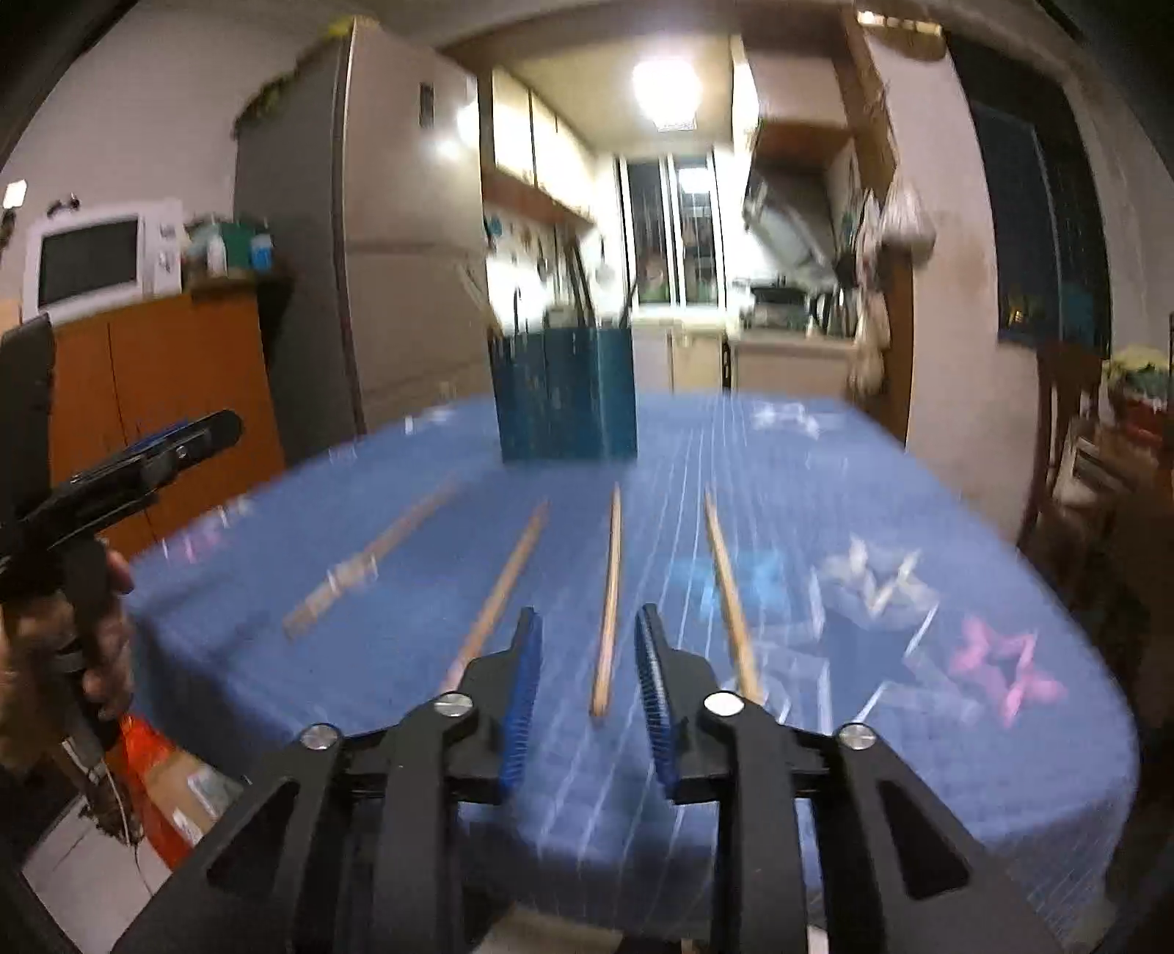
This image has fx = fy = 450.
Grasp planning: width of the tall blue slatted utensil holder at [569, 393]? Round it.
0.14m

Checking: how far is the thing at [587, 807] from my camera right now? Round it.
0.12m

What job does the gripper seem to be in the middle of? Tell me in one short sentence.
It seems to be picking up the thin wooden sticks laid out on the table, perhaps to put them in the blue holder.

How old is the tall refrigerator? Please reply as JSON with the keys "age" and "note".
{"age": null, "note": "The refrigerator's age can't be told from the photo."}

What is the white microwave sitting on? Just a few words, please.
An orange-brown wooden cabinet.

